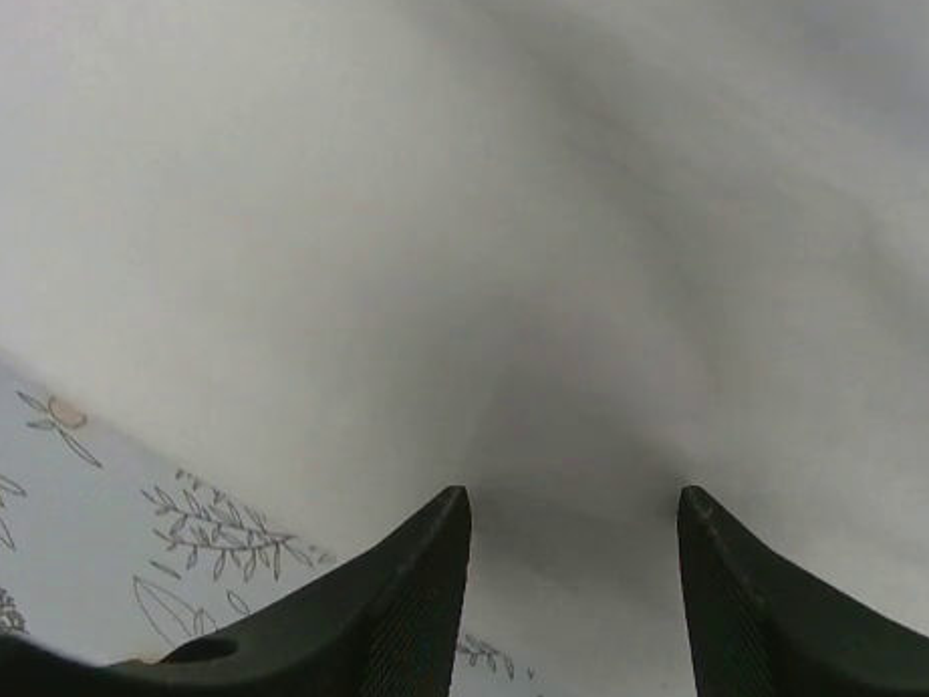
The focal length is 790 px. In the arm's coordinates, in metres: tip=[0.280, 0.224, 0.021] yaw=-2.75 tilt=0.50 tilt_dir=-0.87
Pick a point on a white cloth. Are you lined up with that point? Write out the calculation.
White cloth: at (639, 172)
Where the gripper would land: (578, 486)
Offset right in the picture ~ 0.011 m
Offset up in the picture ~ 0.060 m
Picture right, in the arm's axes = (cos(yaw), sin(yaw)) = (cos(-2.75), sin(-2.75)) = (-0.924, -0.382)
Picture up, in the arm's axes = (-sin(yaw), cos(yaw)) = (0.382, -0.924)
Move = offset right * picture right + offset up * picture up = 0.011 * (-0.924, -0.382) + 0.060 * (0.382, -0.924) = (0.013, -0.060) m
New position = tip + move = (0.280, 0.224) + (0.013, -0.060) = (0.293, 0.164) m
Length of the move = sqrt(0.013**2 + (-0.060)**2) = 0.061 m
Lined up (within 0.02 m)? 0.061 >= 0.02, so no
